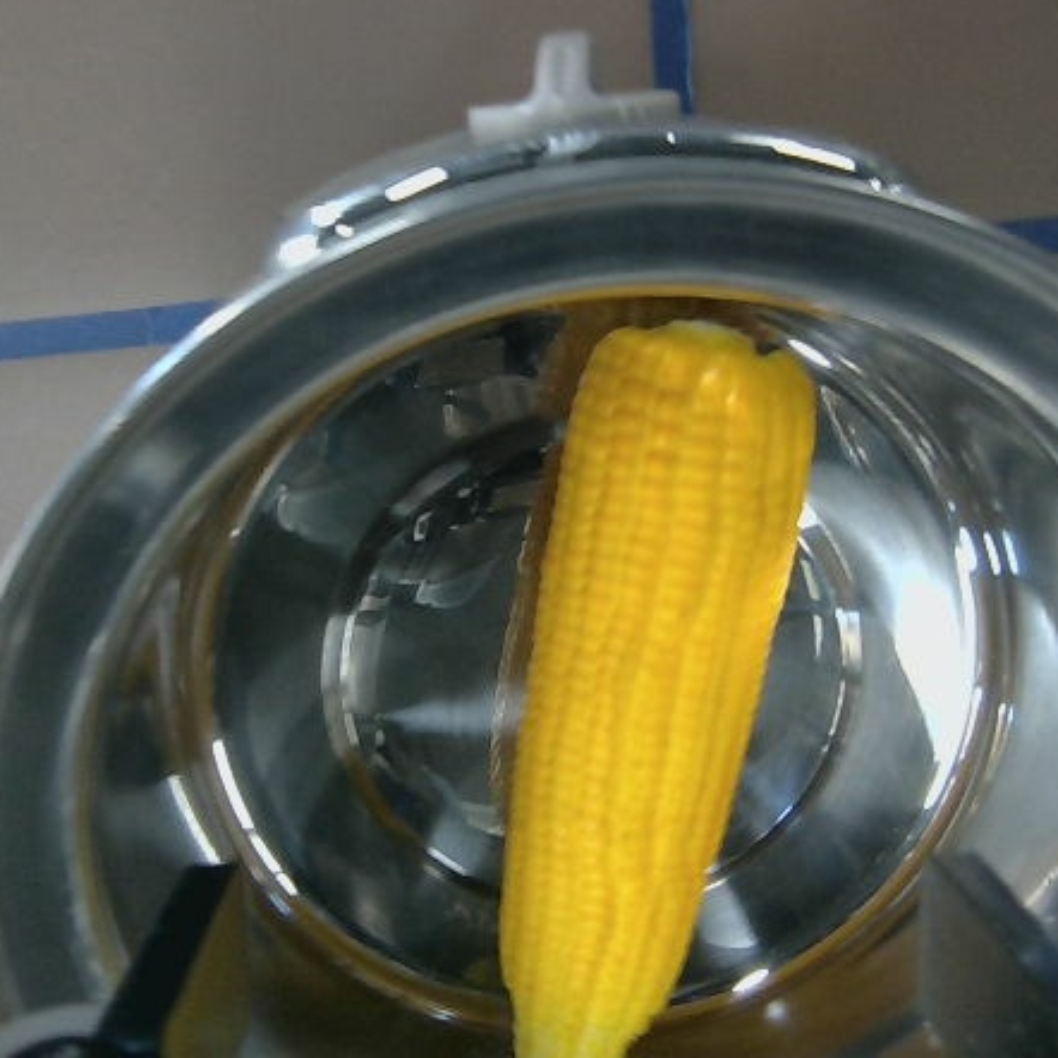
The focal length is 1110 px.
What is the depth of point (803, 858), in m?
0.280
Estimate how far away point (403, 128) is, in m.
0.281
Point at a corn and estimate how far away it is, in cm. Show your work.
Location: (685, 458)
Edge pixels: (529, 674), (752, 717)
Apparent span = √((752 - 529)² + (717 - 674)²) = 227 px
True span ≈ 4.7 cm
Depth = focal length · true span / apparent span = 1110 · 4.7 / 227 = 23.0 cm
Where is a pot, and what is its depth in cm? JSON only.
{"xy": [238, 645], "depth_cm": 25.1}
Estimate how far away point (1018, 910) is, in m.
0.128
